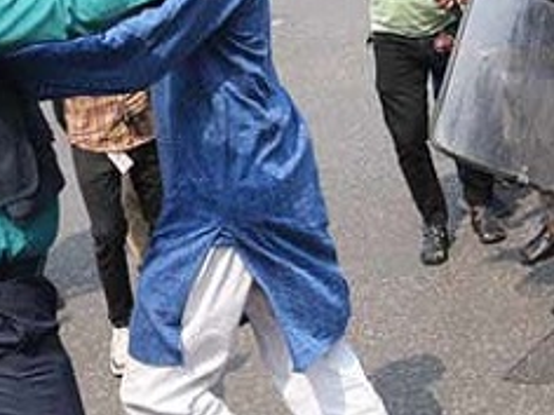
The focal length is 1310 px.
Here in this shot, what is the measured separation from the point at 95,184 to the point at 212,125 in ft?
6.48

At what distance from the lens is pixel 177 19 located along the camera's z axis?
2.61 m

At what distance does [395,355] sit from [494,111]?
110 centimetres

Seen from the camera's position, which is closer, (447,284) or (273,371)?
(273,371)

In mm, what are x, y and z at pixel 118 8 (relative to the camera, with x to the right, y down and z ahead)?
(-291, -367, 2397)

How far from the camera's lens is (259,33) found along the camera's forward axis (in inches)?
112

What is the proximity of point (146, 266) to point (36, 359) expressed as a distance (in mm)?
381

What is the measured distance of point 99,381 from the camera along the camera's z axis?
190 inches

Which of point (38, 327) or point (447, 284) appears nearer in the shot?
point (38, 327)

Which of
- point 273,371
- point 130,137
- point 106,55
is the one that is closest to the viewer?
point 106,55

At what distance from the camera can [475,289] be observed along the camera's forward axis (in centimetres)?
496

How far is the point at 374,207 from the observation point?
6.15m

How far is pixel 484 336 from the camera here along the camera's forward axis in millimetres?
4498

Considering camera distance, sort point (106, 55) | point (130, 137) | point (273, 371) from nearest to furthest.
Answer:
point (106, 55) < point (273, 371) < point (130, 137)

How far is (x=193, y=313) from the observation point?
2903mm

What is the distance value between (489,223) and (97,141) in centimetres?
172

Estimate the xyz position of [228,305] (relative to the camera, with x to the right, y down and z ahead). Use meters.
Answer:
(-0.11, 0.22, 2.94)

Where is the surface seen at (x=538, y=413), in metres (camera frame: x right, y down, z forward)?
(0.73, 0.58, 3.86)

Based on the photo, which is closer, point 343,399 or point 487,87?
point 343,399

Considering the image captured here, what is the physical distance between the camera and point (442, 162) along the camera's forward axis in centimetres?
668

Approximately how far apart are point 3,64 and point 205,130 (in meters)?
0.46

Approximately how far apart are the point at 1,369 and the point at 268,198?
686mm

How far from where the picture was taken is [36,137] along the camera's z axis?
2.77 metres
